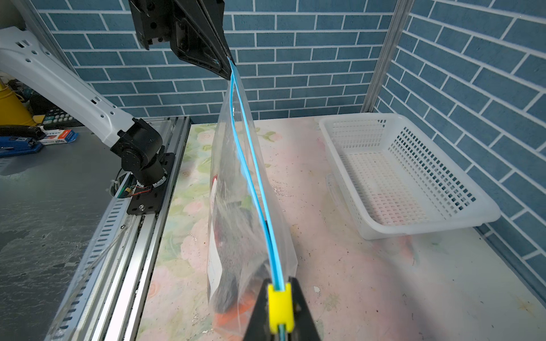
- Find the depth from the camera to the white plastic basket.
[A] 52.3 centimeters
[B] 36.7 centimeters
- [A]
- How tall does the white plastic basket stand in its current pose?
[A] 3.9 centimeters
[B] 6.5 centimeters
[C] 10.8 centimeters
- [C]
